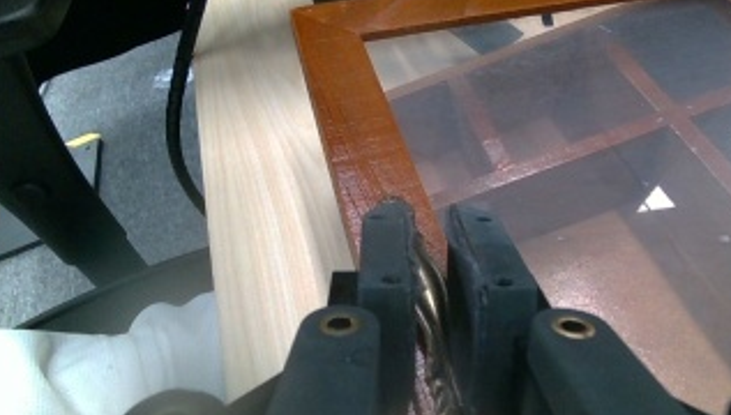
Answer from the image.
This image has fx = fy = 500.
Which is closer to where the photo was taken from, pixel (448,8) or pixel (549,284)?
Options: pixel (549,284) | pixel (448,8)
pixel (549,284)
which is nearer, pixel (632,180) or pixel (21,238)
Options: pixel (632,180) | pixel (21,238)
pixel (632,180)
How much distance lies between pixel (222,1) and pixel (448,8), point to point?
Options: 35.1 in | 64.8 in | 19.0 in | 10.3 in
10.3 in
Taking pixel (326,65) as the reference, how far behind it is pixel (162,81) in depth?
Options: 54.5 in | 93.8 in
54.5 in
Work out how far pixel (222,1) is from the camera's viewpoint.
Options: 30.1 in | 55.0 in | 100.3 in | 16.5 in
16.5 in
